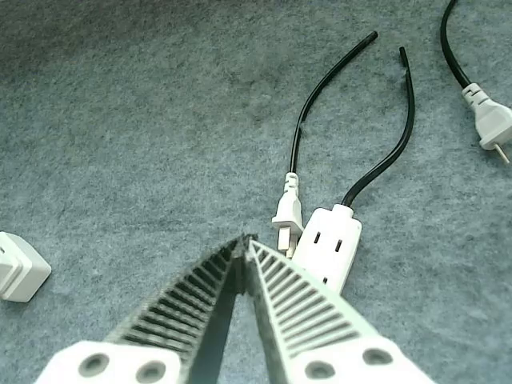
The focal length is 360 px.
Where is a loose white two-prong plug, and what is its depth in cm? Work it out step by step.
Location: (287, 213)
Edges: (284, 186), (290, 253)
Size in pixels = √((290 - 284)² + (253 - 186)²) = 67 px
Actual size ≈ 4.1 cm
Distance from the camera = focal length × actual size / size in pixels = 360 × 4.1 / 67 = 22.0 cm
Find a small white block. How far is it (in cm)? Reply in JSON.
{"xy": [16, 268], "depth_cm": 23.6}
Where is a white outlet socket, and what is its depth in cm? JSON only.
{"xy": [332, 246], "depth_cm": 19.1}
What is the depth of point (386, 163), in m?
0.207
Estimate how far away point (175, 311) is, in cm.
9.2
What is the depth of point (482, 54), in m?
0.232
